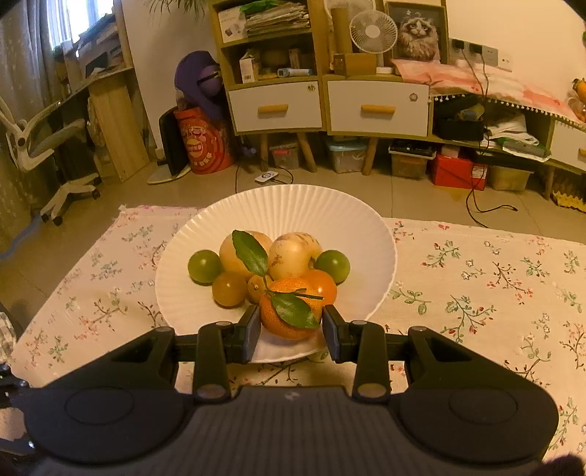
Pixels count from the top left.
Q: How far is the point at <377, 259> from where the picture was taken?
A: approximately 21.7 centimeters
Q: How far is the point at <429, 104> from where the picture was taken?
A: approximately 76.0 centimeters
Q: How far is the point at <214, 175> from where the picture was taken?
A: approximately 125.5 centimeters
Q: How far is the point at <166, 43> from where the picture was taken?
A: approximately 106.1 centimeters
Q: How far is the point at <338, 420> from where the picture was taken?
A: approximately 4.4 centimeters
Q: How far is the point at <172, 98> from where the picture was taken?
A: approximately 131.1 centimeters
